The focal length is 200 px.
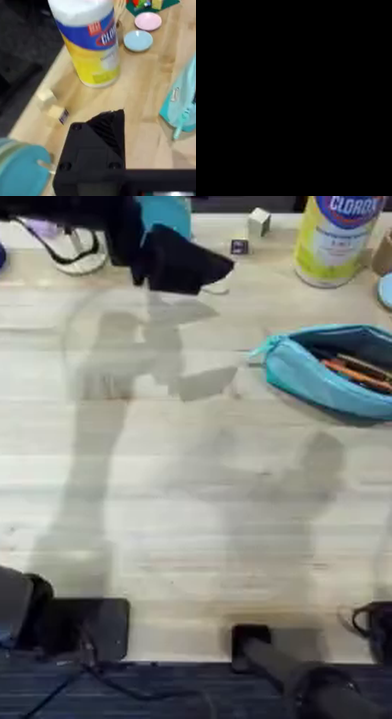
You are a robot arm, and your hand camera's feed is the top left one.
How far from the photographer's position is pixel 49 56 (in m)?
1.835

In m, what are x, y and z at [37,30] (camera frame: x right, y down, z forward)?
(-0.584, -0.668, 2.063)

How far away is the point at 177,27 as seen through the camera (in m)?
0.560

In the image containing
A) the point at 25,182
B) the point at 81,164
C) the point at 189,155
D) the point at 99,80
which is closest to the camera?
the point at 81,164

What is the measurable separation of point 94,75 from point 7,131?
1256mm

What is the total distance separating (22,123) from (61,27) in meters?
0.238

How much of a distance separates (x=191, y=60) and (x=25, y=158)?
1.165 ft

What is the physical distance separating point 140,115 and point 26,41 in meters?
1.830

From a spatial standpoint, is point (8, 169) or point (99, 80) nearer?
point (8, 169)

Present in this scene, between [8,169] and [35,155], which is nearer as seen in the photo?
[8,169]

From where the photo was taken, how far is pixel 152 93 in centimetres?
45.6

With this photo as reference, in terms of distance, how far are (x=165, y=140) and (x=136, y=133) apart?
62mm

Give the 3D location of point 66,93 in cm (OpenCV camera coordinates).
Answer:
(-7.6, -1.1, 49.8)

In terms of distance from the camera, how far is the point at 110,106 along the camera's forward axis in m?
0.457

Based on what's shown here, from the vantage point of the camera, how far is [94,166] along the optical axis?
0.349ft

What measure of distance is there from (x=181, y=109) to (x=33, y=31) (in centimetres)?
199.8

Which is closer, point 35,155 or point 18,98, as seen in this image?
point 35,155

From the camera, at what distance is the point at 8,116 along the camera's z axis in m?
1.559

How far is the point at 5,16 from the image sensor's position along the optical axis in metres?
2.275

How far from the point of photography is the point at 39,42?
196.3 cm

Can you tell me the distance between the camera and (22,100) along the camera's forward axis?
5.324ft

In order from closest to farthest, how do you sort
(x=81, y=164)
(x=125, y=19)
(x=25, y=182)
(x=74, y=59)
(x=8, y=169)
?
(x=81, y=164) < (x=8, y=169) < (x=25, y=182) < (x=74, y=59) < (x=125, y=19)

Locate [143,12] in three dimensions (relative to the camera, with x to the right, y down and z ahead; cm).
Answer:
(14.4, -27.1, 61.5)
